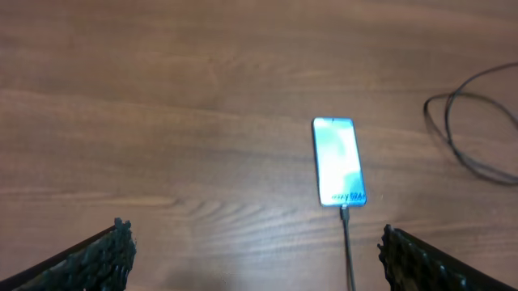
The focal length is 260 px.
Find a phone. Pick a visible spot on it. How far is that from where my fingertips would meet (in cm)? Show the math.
Where the fingertips would meet: pixel (257, 239), depth ≈ 9.5 cm
Phone: pixel (342, 193), depth ≈ 42.3 cm
Forward = object depth − fingertip depth = 42.3 − 9.5 = 32.8 cm
Right of the fingertips ≈ 13.4 cm
Down from the fingertips ≈ 4.3 cm
Straight-line distance = √(forward² + right² + down²) = √(32.8² + 13.4² + 4.3²) = 35.7 cm
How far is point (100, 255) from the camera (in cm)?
7.6
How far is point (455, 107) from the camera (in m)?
0.528
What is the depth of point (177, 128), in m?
0.452
